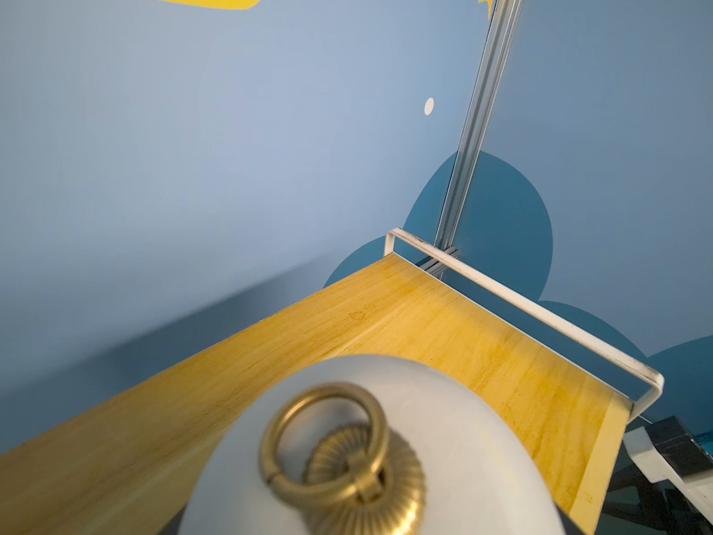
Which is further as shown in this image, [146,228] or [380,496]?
[146,228]

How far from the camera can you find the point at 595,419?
16.6 cm

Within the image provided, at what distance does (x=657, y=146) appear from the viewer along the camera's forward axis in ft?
1.522

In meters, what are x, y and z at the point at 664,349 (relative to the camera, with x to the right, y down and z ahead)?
(0.569, 0.142, 0.522)

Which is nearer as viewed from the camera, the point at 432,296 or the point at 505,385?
the point at 505,385

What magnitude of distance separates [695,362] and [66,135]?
0.887 metres

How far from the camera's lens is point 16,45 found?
8.11 inches

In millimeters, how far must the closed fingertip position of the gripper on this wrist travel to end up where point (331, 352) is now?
101

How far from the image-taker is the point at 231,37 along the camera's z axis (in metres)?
0.289

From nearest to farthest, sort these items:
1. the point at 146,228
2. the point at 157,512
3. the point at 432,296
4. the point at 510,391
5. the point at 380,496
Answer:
1. the point at 380,496
2. the point at 157,512
3. the point at 510,391
4. the point at 432,296
5. the point at 146,228

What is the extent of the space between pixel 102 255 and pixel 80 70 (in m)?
0.136

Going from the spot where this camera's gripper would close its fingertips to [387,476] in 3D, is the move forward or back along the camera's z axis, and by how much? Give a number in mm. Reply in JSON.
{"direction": "back", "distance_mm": 37}

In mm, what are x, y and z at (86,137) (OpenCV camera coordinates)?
(-206, -92, 244)

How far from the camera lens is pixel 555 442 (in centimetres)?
15.3

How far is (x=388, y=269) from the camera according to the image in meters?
0.263

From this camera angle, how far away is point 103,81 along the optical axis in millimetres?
240

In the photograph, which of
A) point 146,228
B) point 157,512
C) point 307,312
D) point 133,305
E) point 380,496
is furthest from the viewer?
point 133,305

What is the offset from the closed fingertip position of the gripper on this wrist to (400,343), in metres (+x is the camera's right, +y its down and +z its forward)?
(0.027, -0.008, 0.108)

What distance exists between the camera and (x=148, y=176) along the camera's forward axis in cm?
28.4

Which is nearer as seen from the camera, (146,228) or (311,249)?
(146,228)

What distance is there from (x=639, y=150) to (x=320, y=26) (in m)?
0.519

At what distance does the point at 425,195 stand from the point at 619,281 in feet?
1.315

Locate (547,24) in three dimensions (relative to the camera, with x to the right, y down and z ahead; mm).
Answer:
(328, -386, 527)

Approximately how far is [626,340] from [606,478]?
58.4 cm

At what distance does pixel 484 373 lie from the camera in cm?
18.5

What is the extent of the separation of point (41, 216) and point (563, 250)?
75.5 centimetres

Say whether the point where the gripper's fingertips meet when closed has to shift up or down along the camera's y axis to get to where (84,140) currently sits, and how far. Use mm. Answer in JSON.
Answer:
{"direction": "up", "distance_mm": 147}
